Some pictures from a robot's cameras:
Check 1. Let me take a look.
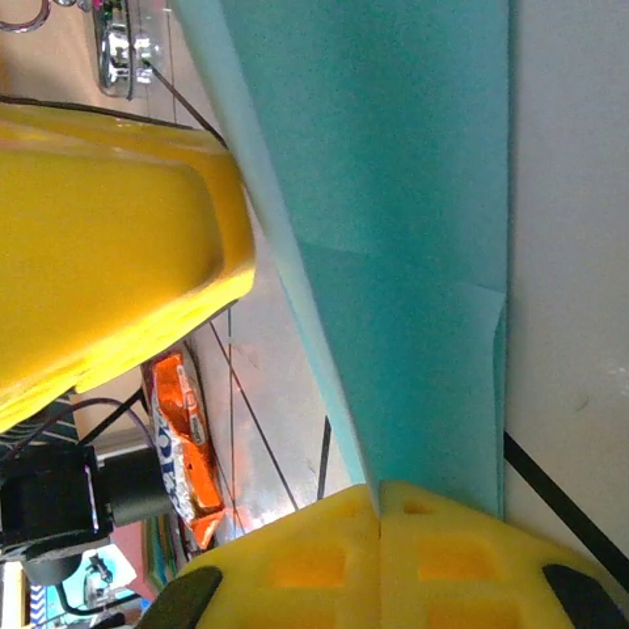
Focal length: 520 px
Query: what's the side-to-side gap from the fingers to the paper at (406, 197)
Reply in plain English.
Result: It's 3mm to the right.
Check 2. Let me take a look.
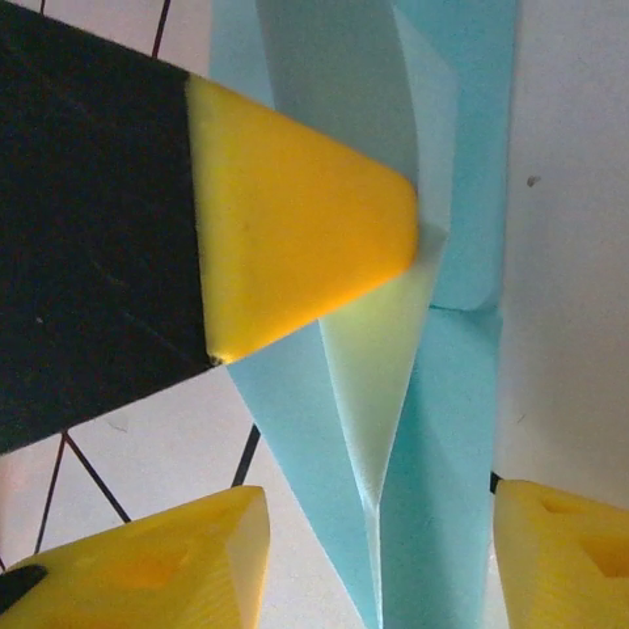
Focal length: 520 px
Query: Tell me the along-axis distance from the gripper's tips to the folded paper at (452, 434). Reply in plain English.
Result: Looks like 17mm.
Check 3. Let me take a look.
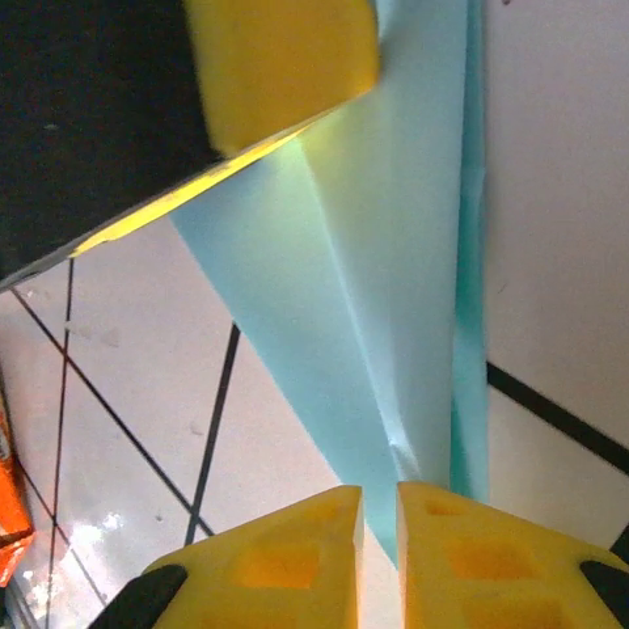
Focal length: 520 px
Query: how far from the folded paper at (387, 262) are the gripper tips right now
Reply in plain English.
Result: I estimate 47mm.
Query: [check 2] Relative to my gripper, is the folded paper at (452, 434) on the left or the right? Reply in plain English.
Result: My answer: right.
